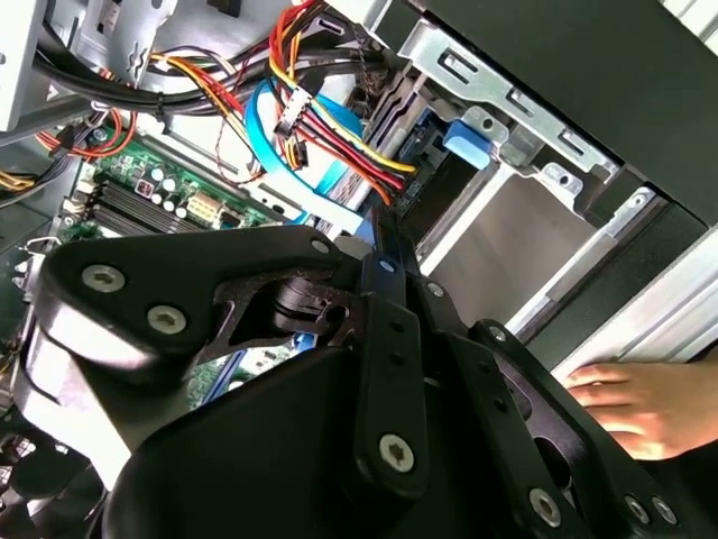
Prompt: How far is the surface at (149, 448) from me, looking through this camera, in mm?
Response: approx. 59 mm

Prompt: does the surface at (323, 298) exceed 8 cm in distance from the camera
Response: yes

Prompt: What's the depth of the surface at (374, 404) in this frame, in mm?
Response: approx. 72 mm

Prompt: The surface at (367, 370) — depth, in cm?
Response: approx. 8.0 cm

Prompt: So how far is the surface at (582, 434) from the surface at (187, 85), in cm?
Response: approx. 28.6 cm

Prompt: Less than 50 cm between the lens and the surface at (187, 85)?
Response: yes

